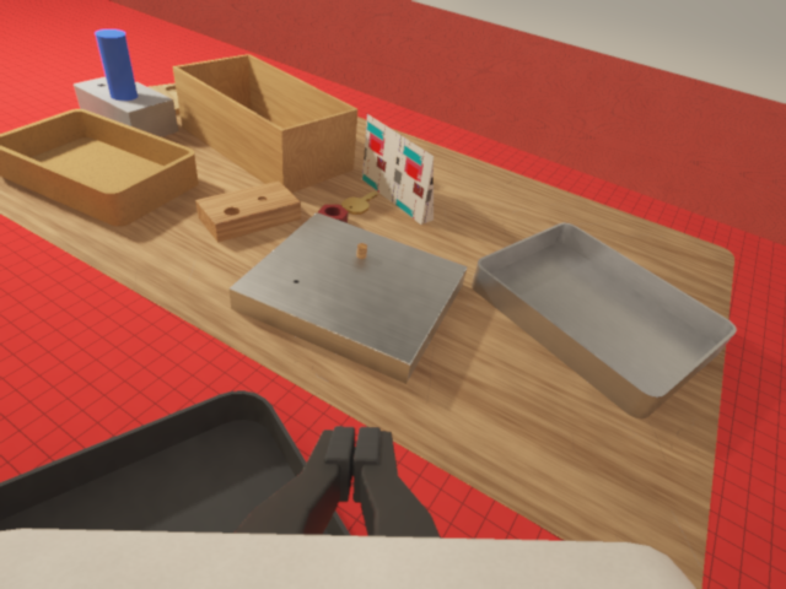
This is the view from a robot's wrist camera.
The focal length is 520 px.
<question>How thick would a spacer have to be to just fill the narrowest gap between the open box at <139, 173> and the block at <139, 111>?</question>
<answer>17 mm.</answer>
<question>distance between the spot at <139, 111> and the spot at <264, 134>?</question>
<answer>164 mm.</answer>
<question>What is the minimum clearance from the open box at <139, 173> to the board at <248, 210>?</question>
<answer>41 mm.</answer>
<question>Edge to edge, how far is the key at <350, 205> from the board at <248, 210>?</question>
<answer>47 mm.</answer>
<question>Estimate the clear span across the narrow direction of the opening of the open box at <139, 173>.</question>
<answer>97 mm.</answer>
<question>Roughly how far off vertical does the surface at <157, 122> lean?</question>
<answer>0 deg.</answer>
